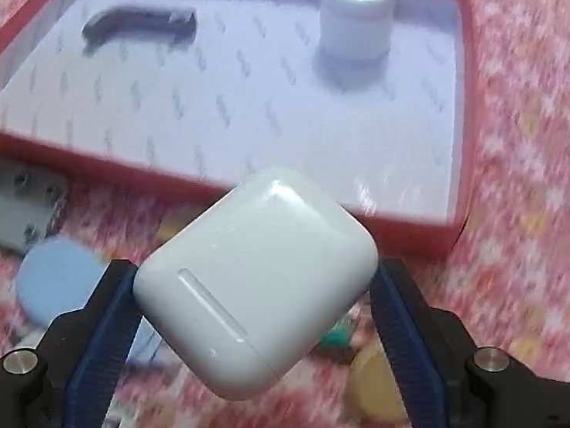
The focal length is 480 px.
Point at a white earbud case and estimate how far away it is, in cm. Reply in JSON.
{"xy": [257, 293], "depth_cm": 10.4}
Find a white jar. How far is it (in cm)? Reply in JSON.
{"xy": [356, 12], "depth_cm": 23.6}
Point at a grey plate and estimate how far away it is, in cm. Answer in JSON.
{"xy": [19, 208], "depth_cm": 22.1}
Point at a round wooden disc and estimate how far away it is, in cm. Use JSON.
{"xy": [375, 388], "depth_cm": 14.9}
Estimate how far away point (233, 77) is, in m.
0.267
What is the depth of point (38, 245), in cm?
19.9
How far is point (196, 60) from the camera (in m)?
0.277
